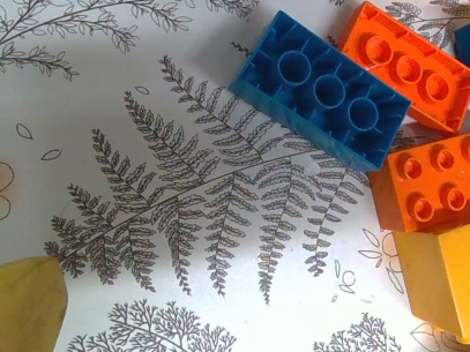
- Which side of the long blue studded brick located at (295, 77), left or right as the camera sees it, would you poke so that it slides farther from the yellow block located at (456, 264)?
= right
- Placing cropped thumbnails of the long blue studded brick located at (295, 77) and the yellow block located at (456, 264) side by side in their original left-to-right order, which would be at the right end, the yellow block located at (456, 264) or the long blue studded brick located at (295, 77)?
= the yellow block
